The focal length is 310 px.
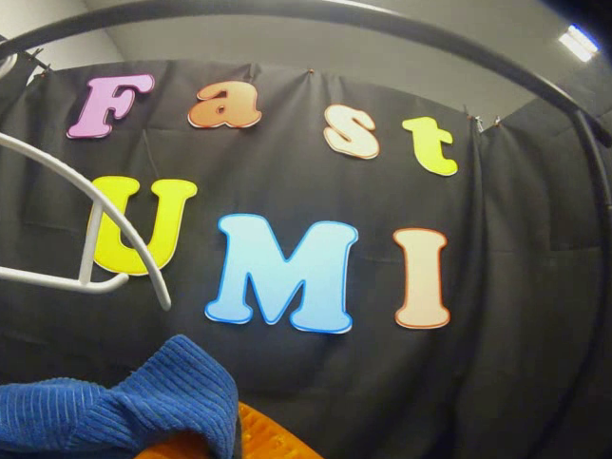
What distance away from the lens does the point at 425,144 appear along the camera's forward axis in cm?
92.7

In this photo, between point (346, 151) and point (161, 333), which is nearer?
point (161, 333)

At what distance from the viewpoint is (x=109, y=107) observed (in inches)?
30.32

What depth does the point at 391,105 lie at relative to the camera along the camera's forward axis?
0.97 metres

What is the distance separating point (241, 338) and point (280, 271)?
0.20 m

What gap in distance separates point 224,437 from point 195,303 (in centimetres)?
62.0

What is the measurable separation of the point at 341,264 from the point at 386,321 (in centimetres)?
19.7

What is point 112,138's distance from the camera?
2.474 ft

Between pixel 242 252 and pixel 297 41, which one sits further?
pixel 297 41

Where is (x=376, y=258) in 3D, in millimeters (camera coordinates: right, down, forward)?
(183, 77, 764)

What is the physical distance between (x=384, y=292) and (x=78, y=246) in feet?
2.75

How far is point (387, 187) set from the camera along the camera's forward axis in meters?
0.84

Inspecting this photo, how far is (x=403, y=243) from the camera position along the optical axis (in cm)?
78.5

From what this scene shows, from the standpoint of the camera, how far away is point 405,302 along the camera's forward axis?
2.404 ft

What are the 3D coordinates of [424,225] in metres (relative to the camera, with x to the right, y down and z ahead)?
(0.338, -0.020, 0.820)

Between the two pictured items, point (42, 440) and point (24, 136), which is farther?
point (24, 136)

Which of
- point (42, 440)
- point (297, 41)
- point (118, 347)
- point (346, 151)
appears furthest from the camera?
point (297, 41)

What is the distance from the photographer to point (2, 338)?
0.48 meters

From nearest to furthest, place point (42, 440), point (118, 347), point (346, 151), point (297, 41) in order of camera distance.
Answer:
1. point (42, 440)
2. point (118, 347)
3. point (346, 151)
4. point (297, 41)

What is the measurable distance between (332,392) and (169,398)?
0.66 metres

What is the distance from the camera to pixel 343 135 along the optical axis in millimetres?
889

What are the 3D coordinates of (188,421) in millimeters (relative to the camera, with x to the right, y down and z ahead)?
(-37, 77, 82)

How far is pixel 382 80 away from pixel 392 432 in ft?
7.74
